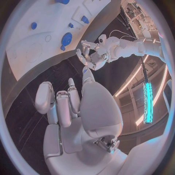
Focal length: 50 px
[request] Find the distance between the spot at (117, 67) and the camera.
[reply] Somewhere near 74.8 cm.
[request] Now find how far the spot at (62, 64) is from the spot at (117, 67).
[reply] Looks like 99.0 cm.
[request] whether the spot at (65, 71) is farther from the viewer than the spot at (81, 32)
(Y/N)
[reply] Y
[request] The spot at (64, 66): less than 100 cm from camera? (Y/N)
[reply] Y
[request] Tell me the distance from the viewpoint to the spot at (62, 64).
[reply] That's 79.0 cm.
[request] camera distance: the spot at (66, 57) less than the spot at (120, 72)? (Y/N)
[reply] Y
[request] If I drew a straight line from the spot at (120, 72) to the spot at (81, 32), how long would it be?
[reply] They're about 86.1 cm apart.
